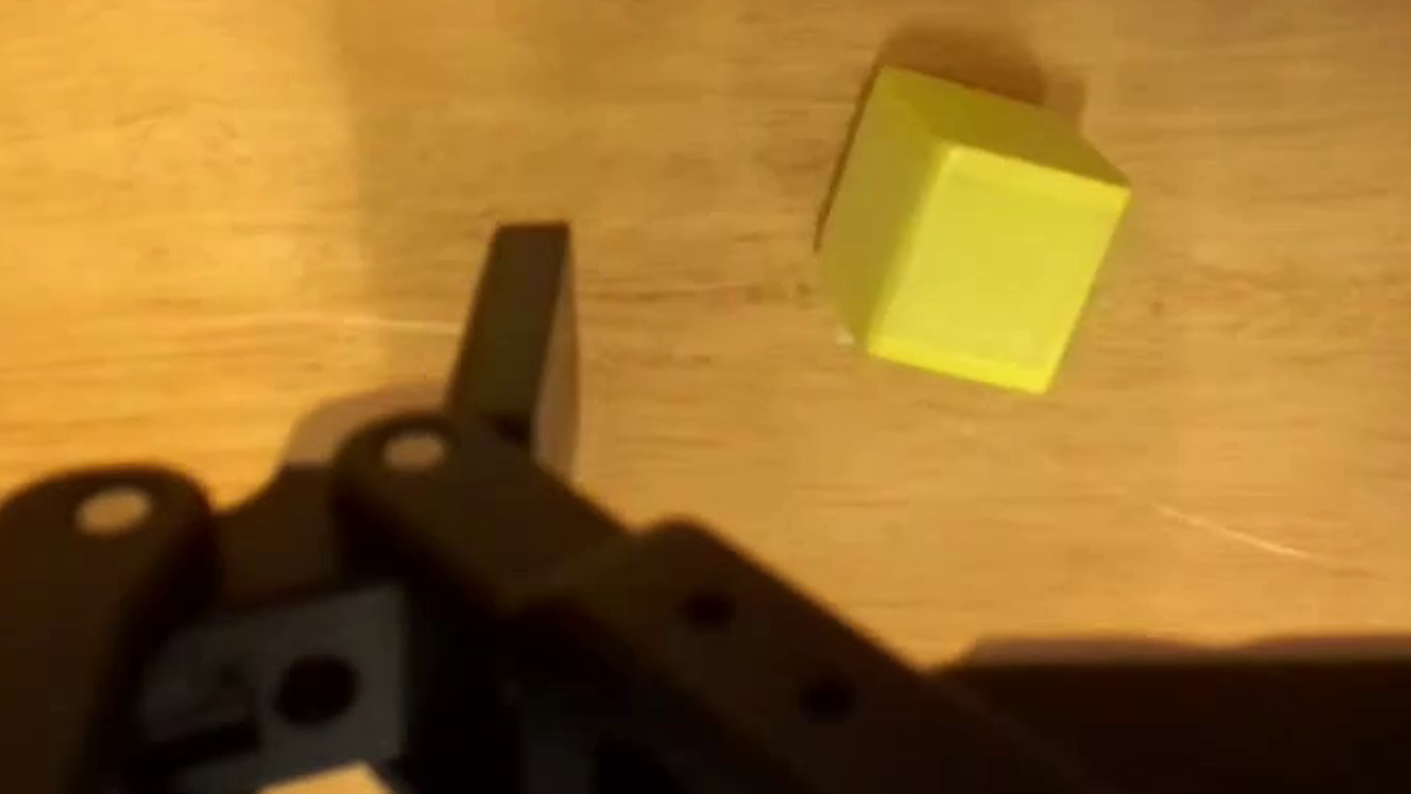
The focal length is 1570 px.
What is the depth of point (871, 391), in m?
0.253
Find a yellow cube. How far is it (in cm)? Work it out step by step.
Pixel: (993, 252)
Opposite edges: (921, 370), (1011, 99)
Size in pixels = √((1011 − 921)² + (370 − 99)²) = 286 px
Actual size ≈ 4.2 cm
Depth = focal length × actual size ÷ size in pixels = 1570 × 4.2 ÷ 286 = 23.1 cm
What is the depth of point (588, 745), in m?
0.091
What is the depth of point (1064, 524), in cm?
26.1
